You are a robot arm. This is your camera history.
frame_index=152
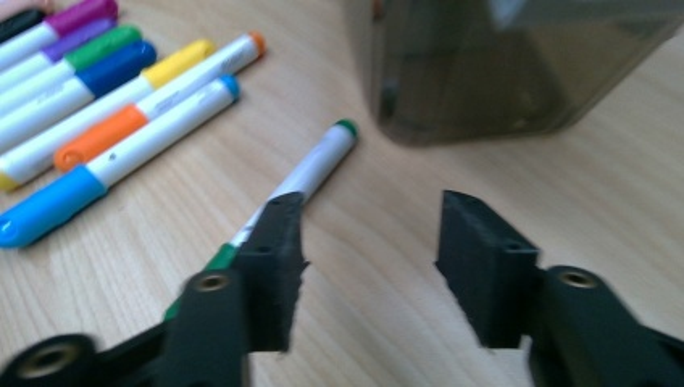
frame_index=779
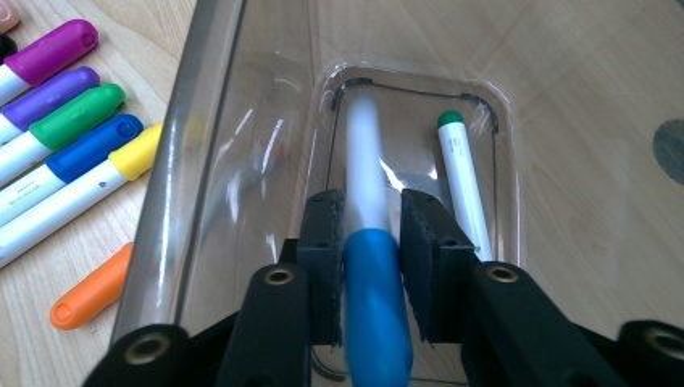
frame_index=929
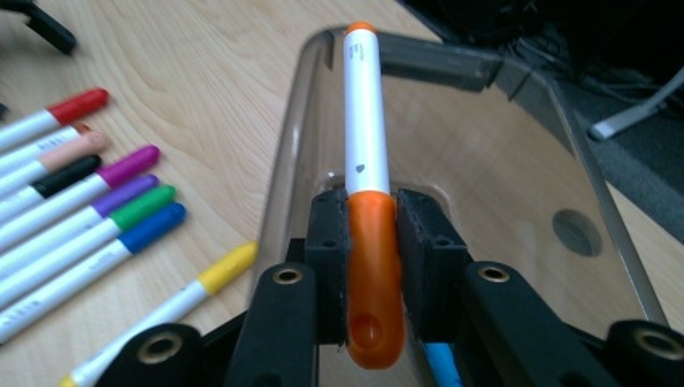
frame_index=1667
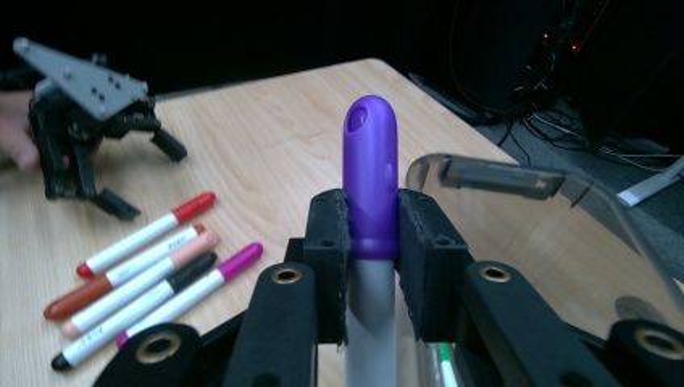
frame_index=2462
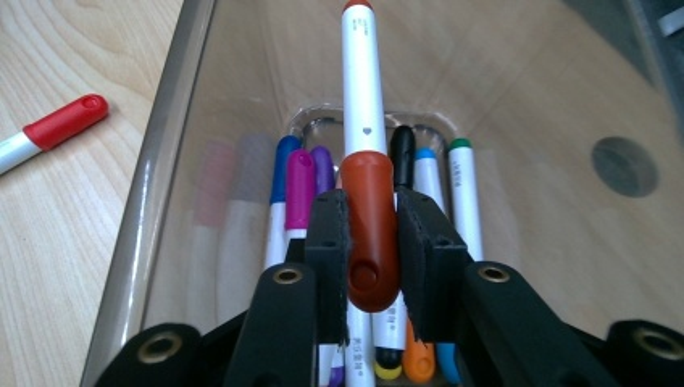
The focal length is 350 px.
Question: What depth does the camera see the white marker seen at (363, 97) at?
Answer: About 11.9 centimeters

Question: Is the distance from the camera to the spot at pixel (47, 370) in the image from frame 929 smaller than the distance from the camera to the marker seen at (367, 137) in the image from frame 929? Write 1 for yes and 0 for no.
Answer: 0

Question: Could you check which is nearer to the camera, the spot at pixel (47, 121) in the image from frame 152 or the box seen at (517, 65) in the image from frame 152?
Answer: The box seen at (517, 65) in the image from frame 152

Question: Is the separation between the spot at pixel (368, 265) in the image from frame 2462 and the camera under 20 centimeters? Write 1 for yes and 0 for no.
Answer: 1

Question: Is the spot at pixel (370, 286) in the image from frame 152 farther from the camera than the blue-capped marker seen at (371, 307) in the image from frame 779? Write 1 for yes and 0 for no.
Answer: 1

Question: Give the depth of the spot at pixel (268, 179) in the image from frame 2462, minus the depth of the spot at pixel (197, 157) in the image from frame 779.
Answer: 15.7 centimeters

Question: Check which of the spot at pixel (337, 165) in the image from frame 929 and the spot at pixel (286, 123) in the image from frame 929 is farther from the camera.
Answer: The spot at pixel (337, 165) in the image from frame 929

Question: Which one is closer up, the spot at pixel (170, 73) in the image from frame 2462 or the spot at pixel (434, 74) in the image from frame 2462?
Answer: The spot at pixel (170, 73) in the image from frame 2462

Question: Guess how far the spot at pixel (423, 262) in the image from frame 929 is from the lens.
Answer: About 7.3 centimeters

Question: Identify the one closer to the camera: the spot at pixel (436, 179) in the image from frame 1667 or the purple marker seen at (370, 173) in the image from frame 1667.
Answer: The purple marker seen at (370, 173) in the image from frame 1667

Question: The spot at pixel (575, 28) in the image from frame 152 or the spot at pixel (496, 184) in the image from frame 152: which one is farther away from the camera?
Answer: The spot at pixel (496, 184) in the image from frame 152

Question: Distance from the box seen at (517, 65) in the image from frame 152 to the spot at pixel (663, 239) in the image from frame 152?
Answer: About 11.5 centimeters

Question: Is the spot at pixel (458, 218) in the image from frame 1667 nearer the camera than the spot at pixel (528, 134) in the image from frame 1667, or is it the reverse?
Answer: The spot at pixel (458, 218) in the image from frame 1667

